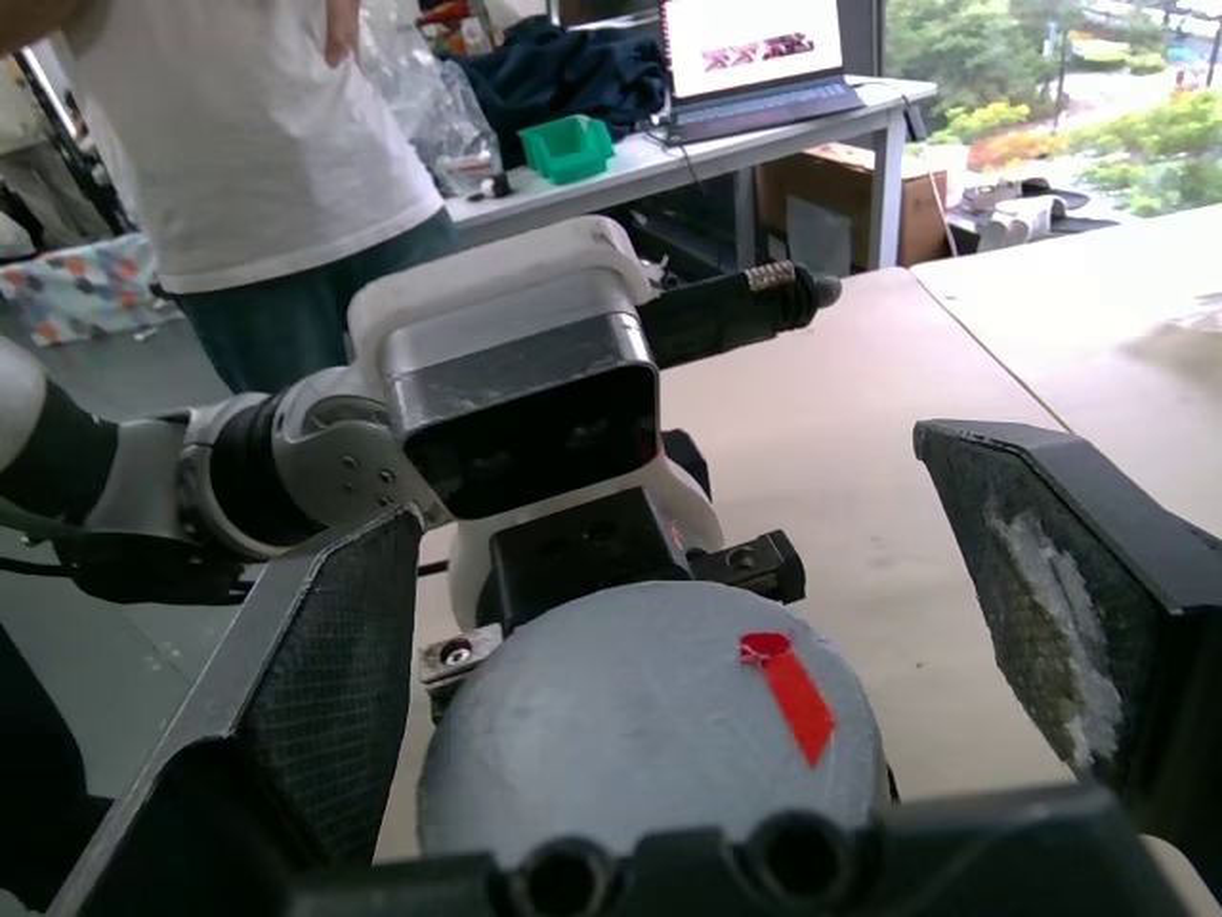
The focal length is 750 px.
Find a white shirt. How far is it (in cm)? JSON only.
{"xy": [247, 155], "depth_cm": 98.0}
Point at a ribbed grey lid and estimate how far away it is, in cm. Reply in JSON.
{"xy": [650, 726], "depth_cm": 8.1}
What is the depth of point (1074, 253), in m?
0.575
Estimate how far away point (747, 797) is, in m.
0.076
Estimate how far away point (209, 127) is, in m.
0.957
